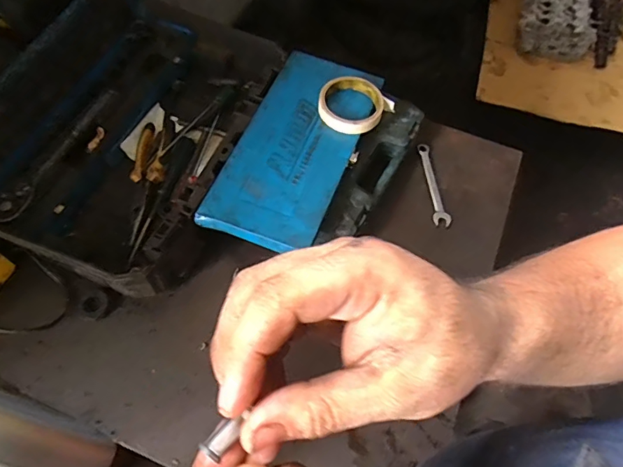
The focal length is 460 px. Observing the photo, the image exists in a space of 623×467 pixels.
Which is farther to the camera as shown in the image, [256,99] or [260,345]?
[256,99]

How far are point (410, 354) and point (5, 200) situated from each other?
61.3 cm

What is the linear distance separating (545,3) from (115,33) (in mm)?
1601

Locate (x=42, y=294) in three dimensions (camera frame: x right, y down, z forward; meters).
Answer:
(-0.347, 0.079, 0.605)

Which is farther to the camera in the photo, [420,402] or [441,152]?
[441,152]

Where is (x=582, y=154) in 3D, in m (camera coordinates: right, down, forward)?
(1.091, -0.316, 1.852)

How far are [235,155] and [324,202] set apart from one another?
140 mm

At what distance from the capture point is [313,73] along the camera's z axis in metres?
0.708

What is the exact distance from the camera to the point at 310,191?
0.600 metres

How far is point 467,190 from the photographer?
713mm

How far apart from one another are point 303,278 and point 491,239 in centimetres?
57.4

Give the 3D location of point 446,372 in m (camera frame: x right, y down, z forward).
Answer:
(0.054, 0.055, 0.184)

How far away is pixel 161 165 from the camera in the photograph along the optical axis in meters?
0.656

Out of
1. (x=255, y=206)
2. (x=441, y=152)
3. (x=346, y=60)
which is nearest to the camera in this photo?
(x=255, y=206)

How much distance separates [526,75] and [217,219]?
1.395 metres

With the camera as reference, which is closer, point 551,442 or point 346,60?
point 551,442

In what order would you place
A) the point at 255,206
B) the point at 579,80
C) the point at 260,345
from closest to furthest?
the point at 260,345
the point at 255,206
the point at 579,80

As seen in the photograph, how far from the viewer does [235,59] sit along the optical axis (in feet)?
2.527

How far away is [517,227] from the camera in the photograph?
2053mm

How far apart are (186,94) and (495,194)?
1.713ft

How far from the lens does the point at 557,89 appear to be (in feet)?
5.139

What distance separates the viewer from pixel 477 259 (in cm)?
66.0

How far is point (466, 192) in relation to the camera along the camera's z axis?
71.1 centimetres
